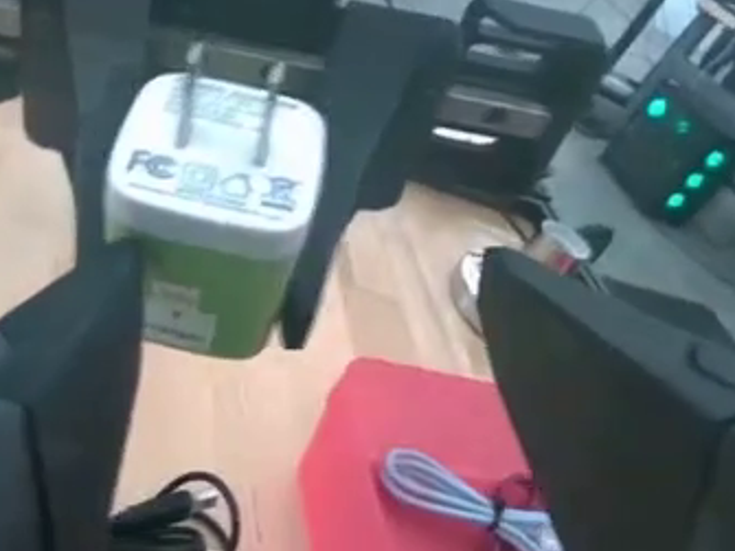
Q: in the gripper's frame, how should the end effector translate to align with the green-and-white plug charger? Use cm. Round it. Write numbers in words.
Left: two centimetres and up: two centimetres

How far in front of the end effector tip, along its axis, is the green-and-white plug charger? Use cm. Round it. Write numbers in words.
One centimetre

